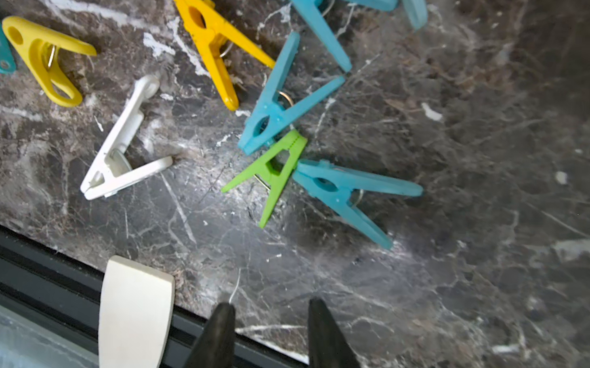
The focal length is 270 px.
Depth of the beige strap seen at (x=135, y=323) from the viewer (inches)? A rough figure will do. ~7 inches
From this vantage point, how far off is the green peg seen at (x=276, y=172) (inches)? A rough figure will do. ~5 inches
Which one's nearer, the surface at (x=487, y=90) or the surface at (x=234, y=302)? the surface at (x=487, y=90)
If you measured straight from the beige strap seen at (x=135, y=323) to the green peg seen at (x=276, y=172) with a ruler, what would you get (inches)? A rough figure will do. ~5 inches
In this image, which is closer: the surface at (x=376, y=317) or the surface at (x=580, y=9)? the surface at (x=580, y=9)
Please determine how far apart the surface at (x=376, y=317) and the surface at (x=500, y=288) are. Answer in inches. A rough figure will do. ~2 inches
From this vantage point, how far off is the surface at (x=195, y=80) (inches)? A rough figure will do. ~5 inches
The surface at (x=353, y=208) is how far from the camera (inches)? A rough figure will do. ~5 inches
